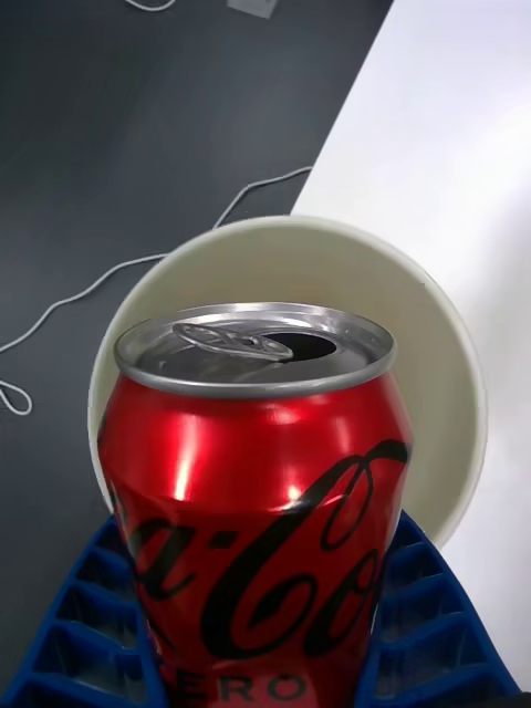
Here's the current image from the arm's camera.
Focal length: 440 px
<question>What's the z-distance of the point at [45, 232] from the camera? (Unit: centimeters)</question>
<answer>137.4 centimeters from the camera.</answer>
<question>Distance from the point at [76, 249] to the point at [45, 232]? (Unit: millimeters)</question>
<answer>About 125 millimeters, straight-line.</answer>
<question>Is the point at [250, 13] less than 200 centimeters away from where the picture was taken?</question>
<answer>yep</answer>
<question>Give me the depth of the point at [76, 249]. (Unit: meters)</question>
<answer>I'd estimate 1.354 meters.</answer>
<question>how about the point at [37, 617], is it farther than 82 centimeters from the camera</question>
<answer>yep</answer>
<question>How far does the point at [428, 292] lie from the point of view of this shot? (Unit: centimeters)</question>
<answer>Looks like 22.8 centimeters.</answer>
